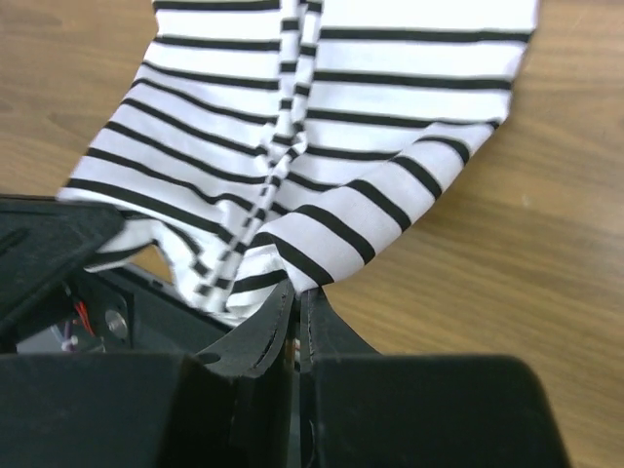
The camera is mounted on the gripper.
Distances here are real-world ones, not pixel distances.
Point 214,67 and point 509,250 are 18 cm apart.
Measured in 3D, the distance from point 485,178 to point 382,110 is 6 cm.
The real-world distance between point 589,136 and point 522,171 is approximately 3 cm.
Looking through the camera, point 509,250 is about 18 cm away.
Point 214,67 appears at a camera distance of 21 cm.
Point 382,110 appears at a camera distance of 18 cm.
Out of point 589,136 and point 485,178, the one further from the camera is point 485,178.
